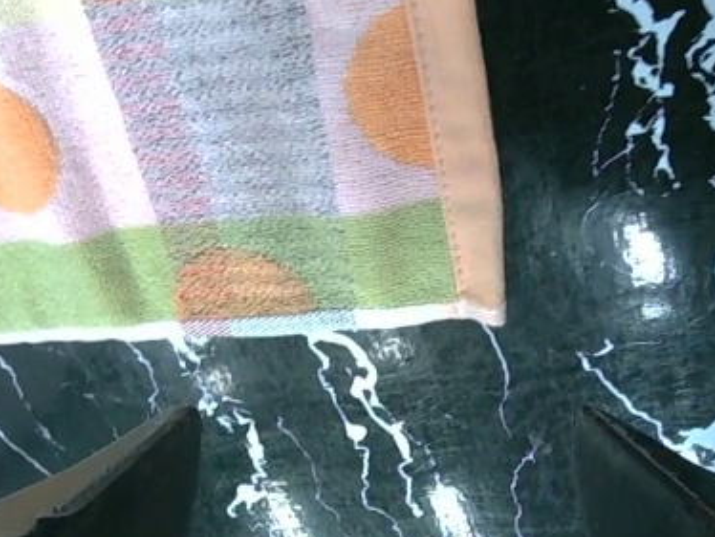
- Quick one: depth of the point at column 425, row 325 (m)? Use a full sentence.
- The depth of the point at column 425, row 325 is 0.223 meters.
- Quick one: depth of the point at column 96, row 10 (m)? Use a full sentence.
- The depth of the point at column 96, row 10 is 0.206 meters.
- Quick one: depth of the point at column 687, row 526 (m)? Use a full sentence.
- The depth of the point at column 687, row 526 is 0.089 meters.
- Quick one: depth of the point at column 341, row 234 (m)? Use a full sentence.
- The depth of the point at column 341, row 234 is 0.214 meters.
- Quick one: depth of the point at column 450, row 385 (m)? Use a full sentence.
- The depth of the point at column 450, row 385 is 0.230 meters.
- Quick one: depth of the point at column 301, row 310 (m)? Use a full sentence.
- The depth of the point at column 301, row 310 is 0.231 meters.
